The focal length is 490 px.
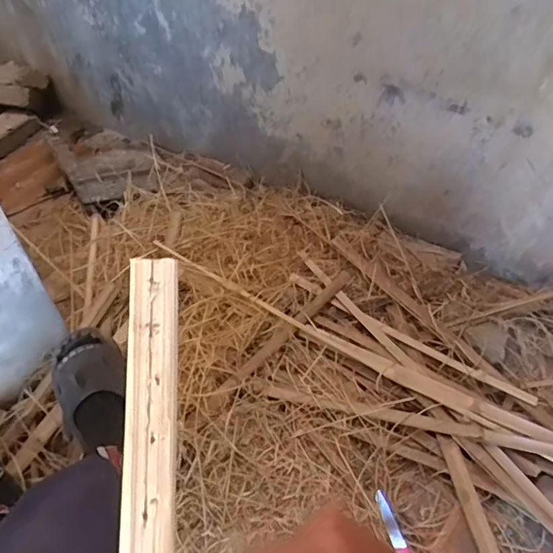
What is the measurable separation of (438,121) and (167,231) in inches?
26.65

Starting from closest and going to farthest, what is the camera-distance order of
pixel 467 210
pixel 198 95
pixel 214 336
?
pixel 214 336 → pixel 467 210 → pixel 198 95

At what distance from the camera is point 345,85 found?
111.5cm

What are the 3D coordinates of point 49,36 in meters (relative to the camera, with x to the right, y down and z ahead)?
(-0.684, -0.723, 1.479)

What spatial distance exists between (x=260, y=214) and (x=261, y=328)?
37.2 centimetres

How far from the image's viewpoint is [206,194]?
130.3 centimetres

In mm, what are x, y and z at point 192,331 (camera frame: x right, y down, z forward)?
(-171, 112, 999)

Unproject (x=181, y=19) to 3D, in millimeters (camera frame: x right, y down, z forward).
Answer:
(-237, -640, 1223)

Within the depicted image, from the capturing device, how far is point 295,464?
92.7 centimetres

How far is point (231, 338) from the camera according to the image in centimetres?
100.9

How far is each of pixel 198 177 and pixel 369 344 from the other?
2.301 ft

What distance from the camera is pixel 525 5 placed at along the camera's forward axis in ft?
2.820

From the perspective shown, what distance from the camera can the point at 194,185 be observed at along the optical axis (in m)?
1.327

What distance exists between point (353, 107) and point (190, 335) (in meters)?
0.643

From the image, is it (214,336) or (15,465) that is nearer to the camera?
(15,465)

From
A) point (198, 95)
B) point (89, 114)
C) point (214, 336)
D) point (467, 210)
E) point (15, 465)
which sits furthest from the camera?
point (89, 114)

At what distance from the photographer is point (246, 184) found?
139.8 centimetres

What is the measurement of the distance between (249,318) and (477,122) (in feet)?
2.055

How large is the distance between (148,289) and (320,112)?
38.57 inches

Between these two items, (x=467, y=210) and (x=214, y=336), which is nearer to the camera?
(x=214, y=336)

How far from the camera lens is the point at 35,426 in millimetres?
895

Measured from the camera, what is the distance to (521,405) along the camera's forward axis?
976 mm
